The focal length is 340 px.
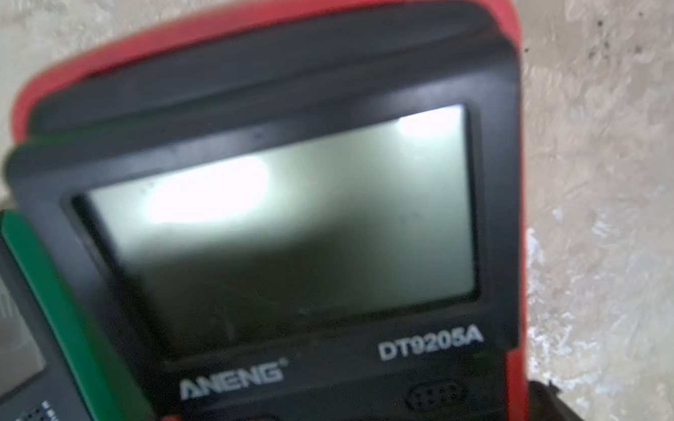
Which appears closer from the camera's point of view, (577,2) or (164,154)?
(164,154)

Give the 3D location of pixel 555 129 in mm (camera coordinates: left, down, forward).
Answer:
(-83, -29, 124)

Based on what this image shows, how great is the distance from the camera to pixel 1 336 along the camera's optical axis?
0.120m

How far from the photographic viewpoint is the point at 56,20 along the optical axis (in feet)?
0.466

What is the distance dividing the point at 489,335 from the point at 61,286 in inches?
5.36

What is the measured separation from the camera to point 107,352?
0.405 feet

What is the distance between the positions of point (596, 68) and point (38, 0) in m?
0.215

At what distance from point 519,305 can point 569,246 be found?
0.082 m

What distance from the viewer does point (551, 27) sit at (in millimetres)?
122

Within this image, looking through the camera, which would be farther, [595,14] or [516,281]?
[595,14]

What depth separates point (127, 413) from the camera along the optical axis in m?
0.120

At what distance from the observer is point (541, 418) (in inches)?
3.18

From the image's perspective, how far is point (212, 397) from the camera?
7.2 centimetres

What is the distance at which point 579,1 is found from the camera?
4.75 inches

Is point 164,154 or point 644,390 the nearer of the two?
point 164,154

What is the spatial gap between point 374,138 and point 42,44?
6.20 inches

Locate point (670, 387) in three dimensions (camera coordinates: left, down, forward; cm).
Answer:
(-13.1, 6.5, 12.2)
